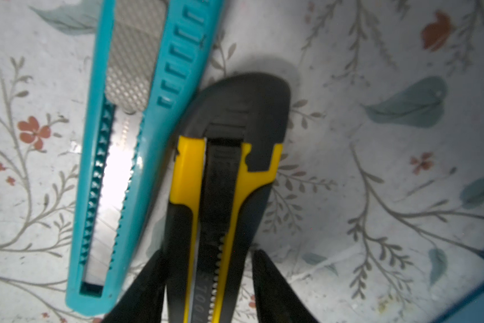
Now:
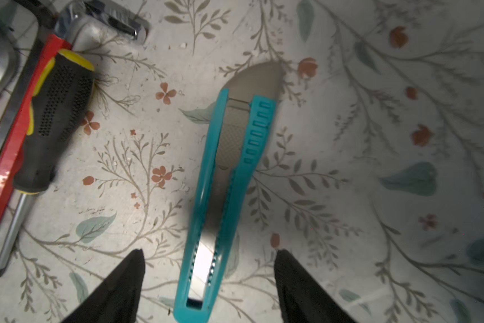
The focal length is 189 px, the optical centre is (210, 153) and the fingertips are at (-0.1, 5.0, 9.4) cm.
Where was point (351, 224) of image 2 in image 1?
[322, 175]
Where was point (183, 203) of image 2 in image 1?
[80, 171]
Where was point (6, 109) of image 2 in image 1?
out of view
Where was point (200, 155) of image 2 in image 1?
[86, 91]
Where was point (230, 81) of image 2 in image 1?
out of view
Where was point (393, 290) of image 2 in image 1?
[366, 247]
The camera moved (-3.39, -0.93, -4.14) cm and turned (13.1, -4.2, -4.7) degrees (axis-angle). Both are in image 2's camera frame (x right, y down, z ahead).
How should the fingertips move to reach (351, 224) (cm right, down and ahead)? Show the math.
Same point in image 1: (322, 175)
Lens distortion: small, but non-square pixels can throw off triangulation
Estimated depth ≈ 11.8 cm
Right of the camera ≈ 8.9 cm
Down from the camera ≈ 4.2 cm
From the fingertips = (right, down, depth) − fingertips = (8.9, 4.2, 11.8) − (-0.1, 5.0, 9.4) = (9.0, -0.8, 2.4) cm
Between the fingers? no
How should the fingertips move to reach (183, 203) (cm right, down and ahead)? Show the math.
Same point in image 1: (80, 171)
Lens distortion: small
With the camera's turn undone = (80, 171) rotated by (-13.1, 4.2, 4.7) degrees = (92, 204)
Parallax in x = 92 − 183 = -91 px
Pixels from centre = 92 − 210 = -118 px
Depth = (focal length × move right − pixels from centre × move ahead) / parallax = (189 × (-3.39) − (-118) × (-4.14)) / (-91) = (-640.71 − 488.52) / (-91) = -1129.23 / (-91) = 12.4 cm
Right of the camera ≈ -1.8 cm
Down from the camera ≈ 3.1 cm
From the fingertips = (right, down, depth) − fingertips = (-1.8, 3.1, 12.4) − (-0.1, 5.0, 9.4) = (-1.7, -1.9, 3.0) cm
Between the fingers? no
